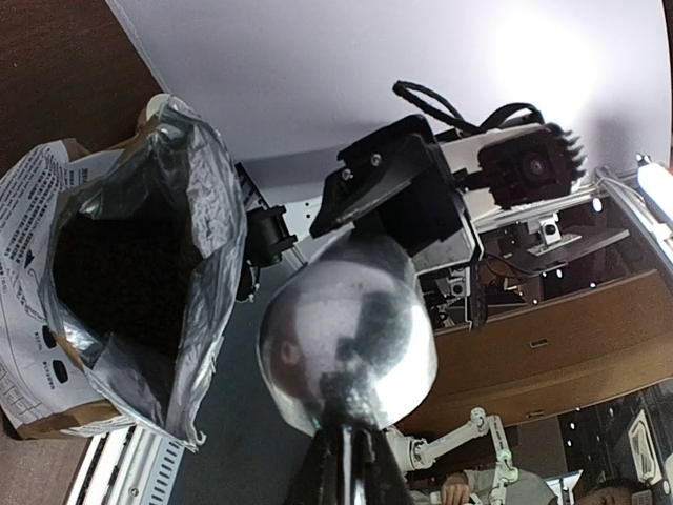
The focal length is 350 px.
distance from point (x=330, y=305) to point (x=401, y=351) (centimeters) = 2.3
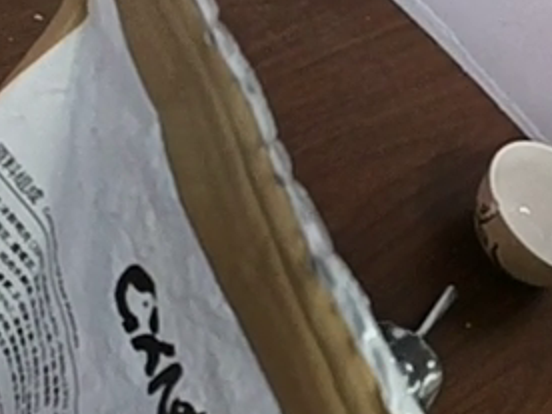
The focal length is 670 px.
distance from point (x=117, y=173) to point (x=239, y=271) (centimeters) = 5.0
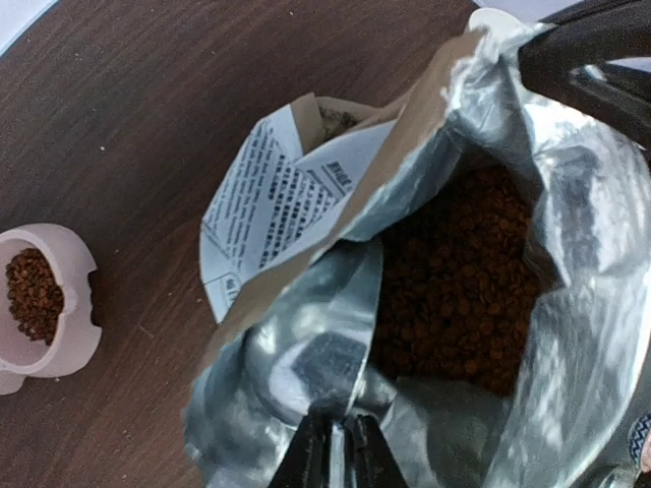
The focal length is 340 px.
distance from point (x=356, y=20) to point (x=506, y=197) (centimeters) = 30.3
